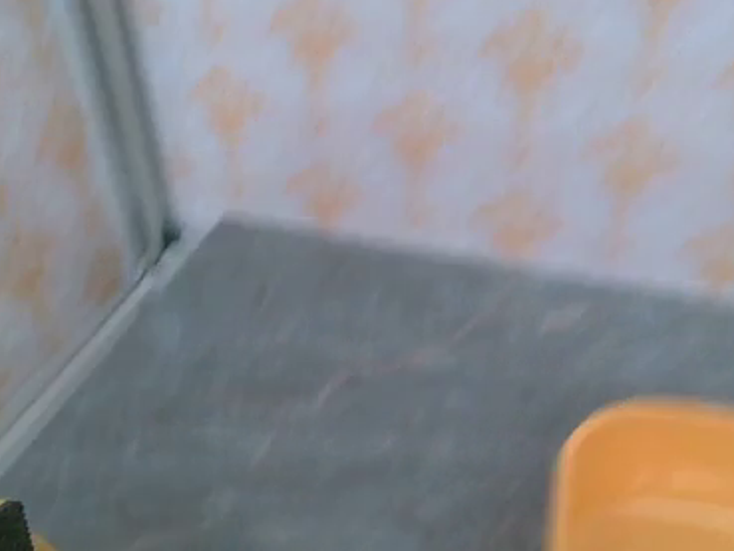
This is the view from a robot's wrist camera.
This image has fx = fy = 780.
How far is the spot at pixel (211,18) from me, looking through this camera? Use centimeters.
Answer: ~52.8 cm.
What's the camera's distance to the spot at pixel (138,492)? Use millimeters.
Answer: ~421 mm.
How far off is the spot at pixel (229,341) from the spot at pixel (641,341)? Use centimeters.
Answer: ~26.5 cm.
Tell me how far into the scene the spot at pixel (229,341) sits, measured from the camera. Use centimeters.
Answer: ~51.1 cm.
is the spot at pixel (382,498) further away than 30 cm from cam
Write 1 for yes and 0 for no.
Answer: 1
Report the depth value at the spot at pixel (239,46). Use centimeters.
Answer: ~53.3 cm.
